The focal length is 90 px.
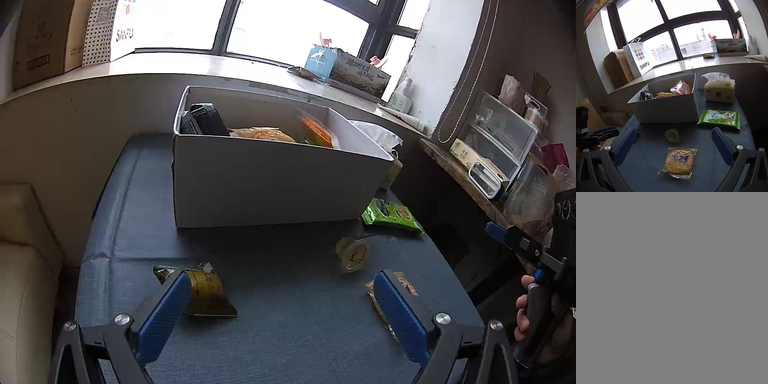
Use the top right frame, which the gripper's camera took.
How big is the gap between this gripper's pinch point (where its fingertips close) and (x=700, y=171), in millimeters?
156

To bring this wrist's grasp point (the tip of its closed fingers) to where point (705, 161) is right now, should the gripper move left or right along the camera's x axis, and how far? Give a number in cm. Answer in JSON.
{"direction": "right", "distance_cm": 8.5}

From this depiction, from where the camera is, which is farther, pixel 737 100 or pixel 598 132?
pixel 737 100

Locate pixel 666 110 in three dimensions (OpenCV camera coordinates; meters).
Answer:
(-0.018, 0.051, 0.324)

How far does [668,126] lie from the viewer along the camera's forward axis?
1.123 feet

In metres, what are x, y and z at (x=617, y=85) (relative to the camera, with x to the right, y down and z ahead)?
(-0.624, -0.133, 0.911)

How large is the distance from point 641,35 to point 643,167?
1.30 metres

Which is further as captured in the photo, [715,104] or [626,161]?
[715,104]

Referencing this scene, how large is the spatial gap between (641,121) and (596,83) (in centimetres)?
91.7

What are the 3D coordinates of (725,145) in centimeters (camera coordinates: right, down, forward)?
(5.2, 4.7, 6.6)

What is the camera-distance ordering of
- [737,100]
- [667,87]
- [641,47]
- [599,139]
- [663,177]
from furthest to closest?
[641,47]
[667,87]
[737,100]
[663,177]
[599,139]

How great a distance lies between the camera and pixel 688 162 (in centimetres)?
17.6

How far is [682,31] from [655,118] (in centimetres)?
97.9

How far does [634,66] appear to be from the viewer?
871 millimetres

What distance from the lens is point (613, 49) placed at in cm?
94.0

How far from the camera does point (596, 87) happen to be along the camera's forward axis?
862mm

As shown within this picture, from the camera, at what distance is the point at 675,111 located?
0.32 metres

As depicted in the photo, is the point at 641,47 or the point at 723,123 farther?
the point at 641,47

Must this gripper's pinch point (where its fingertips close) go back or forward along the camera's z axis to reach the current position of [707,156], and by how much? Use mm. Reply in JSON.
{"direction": "forward", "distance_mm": 61}

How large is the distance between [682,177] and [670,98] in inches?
9.20

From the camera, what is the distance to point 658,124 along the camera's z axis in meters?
0.37

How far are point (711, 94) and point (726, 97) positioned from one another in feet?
0.22

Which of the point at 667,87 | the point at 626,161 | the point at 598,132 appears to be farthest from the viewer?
the point at 667,87

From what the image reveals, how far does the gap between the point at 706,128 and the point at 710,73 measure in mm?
218

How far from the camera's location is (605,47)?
79.0cm

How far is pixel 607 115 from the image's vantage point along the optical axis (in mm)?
977

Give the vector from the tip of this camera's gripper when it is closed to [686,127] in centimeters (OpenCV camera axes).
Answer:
(4.8, 6.6, 18.2)
